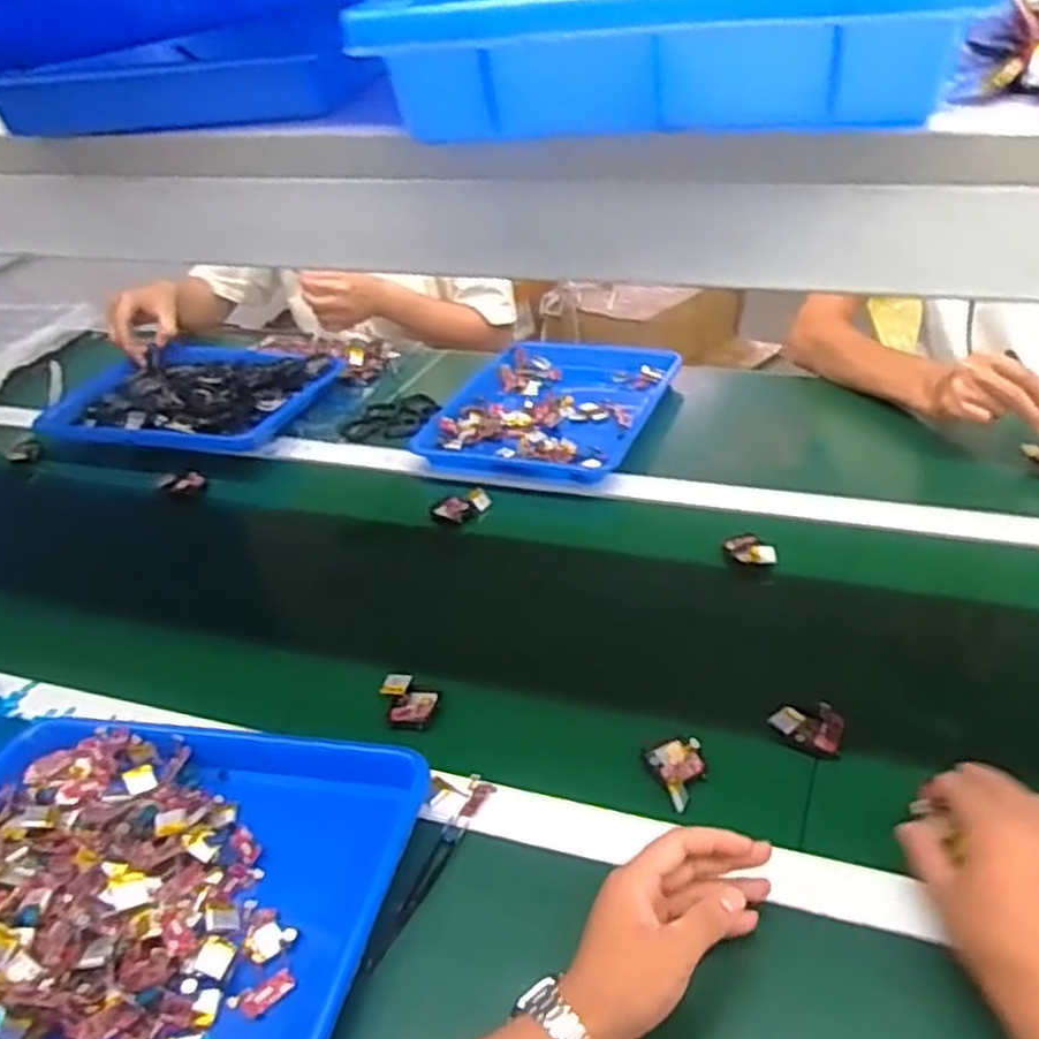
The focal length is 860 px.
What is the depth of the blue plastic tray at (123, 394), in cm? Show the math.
Opposite edges: (34, 433), (343, 361)
Physical size ≈ 42.3 cm
Apparent size = √((343 - 34)² + (433 - 361)²) = 317 px
Distance = focal length × physical size / apparent size = 860 × 42.3 / 317 = 114.8 cm
